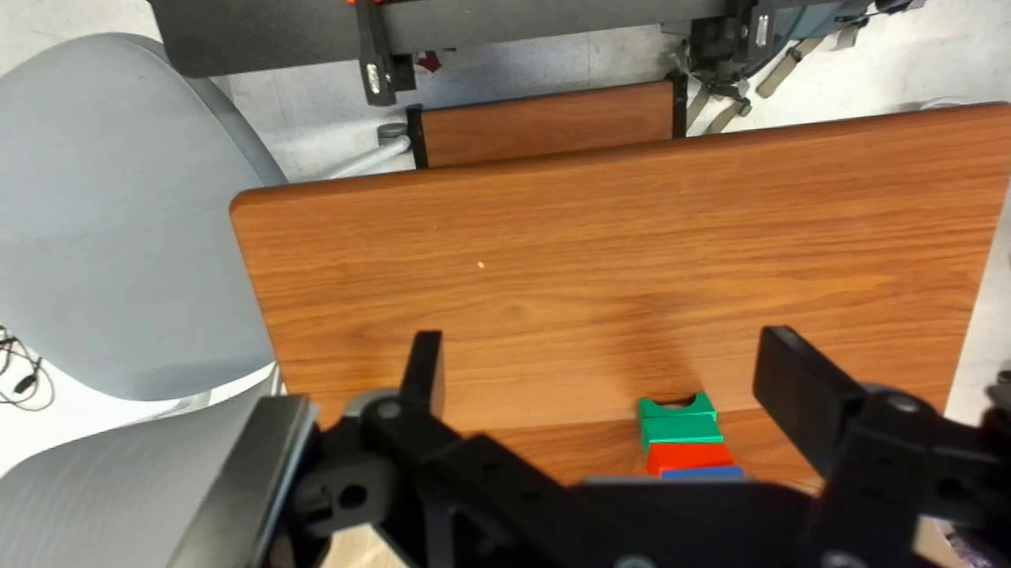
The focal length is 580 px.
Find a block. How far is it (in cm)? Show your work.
Pixel: (672, 456)
Edges: (647, 460), (732, 460)
Apparent span = 732 - 647 = 85 px
True span ≈ 6.6 cm
Depth = focal length × true span / apparent span = 580 × 6.6 / 85 = 45.0 cm
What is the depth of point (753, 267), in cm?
47.4
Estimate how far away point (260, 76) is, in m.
1.16
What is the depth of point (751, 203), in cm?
45.0
